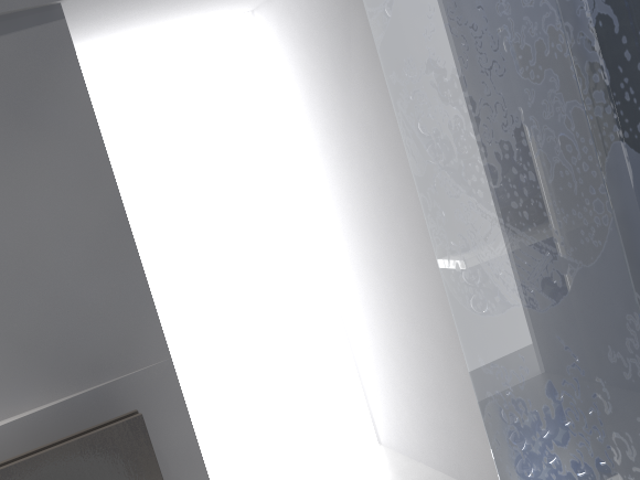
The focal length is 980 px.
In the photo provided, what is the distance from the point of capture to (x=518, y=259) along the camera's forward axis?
2.82 m

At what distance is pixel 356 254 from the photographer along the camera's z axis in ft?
13.1

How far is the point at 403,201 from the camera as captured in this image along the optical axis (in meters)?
3.44

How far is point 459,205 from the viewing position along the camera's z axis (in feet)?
9.96

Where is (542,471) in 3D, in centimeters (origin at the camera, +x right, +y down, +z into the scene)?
(70, 73, 309)

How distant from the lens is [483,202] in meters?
2.89

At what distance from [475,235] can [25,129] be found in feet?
4.48

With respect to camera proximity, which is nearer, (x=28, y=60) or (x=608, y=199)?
(x=608, y=199)

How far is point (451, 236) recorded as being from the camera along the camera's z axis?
3.15 metres

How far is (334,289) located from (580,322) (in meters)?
1.83

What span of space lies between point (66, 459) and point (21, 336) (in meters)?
0.40

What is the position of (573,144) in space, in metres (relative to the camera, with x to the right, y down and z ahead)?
(0.63, -0.24, 2.41)

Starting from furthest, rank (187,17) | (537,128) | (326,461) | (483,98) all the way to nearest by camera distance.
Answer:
(326,461) → (187,17) → (483,98) → (537,128)

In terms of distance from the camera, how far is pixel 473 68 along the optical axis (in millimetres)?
2715

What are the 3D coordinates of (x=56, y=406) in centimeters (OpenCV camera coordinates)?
(-75, 47, 284)

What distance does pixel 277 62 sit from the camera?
4.12 meters

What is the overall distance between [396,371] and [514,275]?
4.02 feet

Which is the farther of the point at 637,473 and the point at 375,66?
the point at 375,66

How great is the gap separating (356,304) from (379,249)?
0.46 m

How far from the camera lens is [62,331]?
2.88 metres

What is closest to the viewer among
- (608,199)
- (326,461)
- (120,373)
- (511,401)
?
(608,199)

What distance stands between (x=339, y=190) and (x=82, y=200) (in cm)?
130

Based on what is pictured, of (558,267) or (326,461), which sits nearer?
(558,267)
